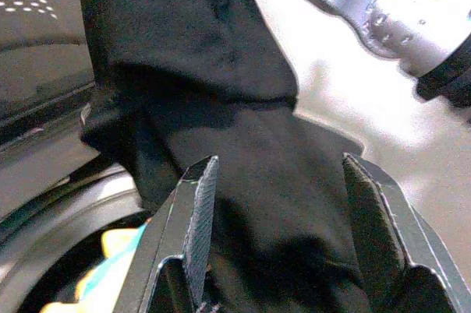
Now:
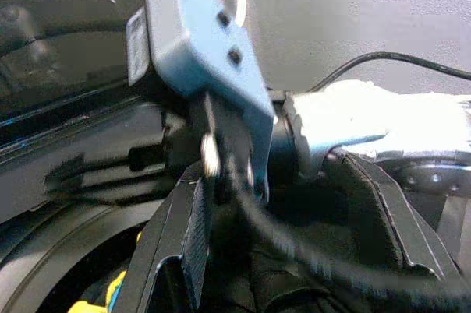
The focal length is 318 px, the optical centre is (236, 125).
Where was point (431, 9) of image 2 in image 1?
hidden
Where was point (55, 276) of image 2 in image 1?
[30, 280]
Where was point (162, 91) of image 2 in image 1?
moved
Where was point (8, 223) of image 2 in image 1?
out of view
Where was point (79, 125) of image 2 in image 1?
[35, 137]
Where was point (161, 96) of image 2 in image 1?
moved
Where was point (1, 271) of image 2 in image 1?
out of view
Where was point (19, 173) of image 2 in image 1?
out of view
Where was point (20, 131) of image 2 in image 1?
out of view
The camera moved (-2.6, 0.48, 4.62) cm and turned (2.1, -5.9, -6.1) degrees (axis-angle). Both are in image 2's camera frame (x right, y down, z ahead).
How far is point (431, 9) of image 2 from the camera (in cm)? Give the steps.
Match in image 1: hidden, so can't triangulate
Depth ≈ 57.0 cm
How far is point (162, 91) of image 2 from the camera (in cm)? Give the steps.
Match in image 1: it moved, so can't triangulate
Depth ≈ 9.7 cm
